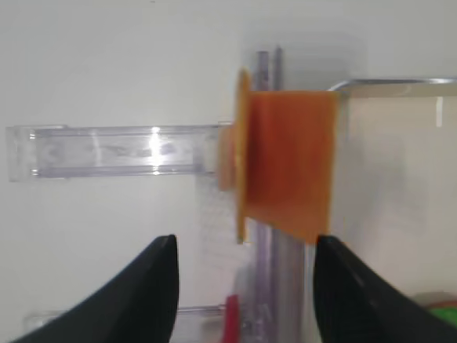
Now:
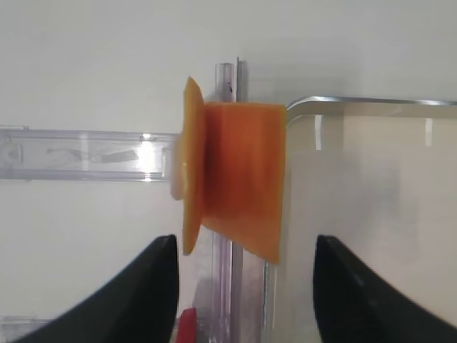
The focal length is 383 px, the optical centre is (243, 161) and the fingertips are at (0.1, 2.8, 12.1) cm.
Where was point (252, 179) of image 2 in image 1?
[299, 166]
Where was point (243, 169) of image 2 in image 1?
[289, 157]
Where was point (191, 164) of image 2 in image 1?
[246, 155]
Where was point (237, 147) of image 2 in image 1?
[284, 135]
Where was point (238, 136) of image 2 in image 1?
[284, 125]
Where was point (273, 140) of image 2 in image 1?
[324, 126]
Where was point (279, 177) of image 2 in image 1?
[329, 163]
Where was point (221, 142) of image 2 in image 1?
[267, 131]
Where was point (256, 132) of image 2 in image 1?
[305, 119]
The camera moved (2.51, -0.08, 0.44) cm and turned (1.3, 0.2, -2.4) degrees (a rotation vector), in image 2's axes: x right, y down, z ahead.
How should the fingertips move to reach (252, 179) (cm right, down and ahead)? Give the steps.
In image 1: (299, 166)
Lens distortion: small
Without the rotation = (299, 166) rotated by (-1.3, -0.2, 2.4) degrees = (297, 177)
Parallax in x = 297 - 252 = 45 px
Pixels from centre = 297 - 243 = 54 px
Depth = (focal length · move right - pixels from centre · move ahead) / parallax = (383 · 2.51 - 54 · 0.44) / 45 = (961.33 - 23.76) / 45 = 937.57 / 45 = 20.8 cm
Right of the camera = (x - centre x) · depth / focal length = (252 - 243) · 20.8 / 383 = 0.5 cm
Down from the camera = (y - centre y) · depth / focal length = (179 - 161) · 20.8 / 383 = 1.0 cm
From the fingertips = (right, down, depth) - fingertips = (0.5, 1.0, 20.8) - (0.1, 2.8, 12.1) = (0.4, -1.8, 8.7) cm
Between the fingers? no
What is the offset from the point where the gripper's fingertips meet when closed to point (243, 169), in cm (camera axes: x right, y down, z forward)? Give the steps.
In image 1: (289, 157)
Lens distortion: small
Without the rotation = (289, 157) rotated by (-1.3, -0.2, 2.4) degrees = (288, 168)
Parallax in x = 288 - 243 = 45 px
Pixels from centre = 288 - 243 = 45 px
Depth = (focal length · move right - pixels from centre · move ahead) / parallax = (383 · 2.51 - 45 · 0.44) / 45 = (961.33 - 19.8) / 45 = 941.53 / 45 = 20.9 cm
Right of the camera = (x - centre x) · depth / focal length = (243 - 243) · 20.9 / 383 = 0.0 cm
Down from the camera = (y - centre y) · depth / focal length = (169 - 161) · 20.9 / 383 = 0.4 cm
From the fingertips = (right, down, depth) - fingertips = (0.0, 0.4, 20.9) - (0.1, 2.8, 12.1) = (-0.1, -2.4, 8.8) cm
Between the fingers? no
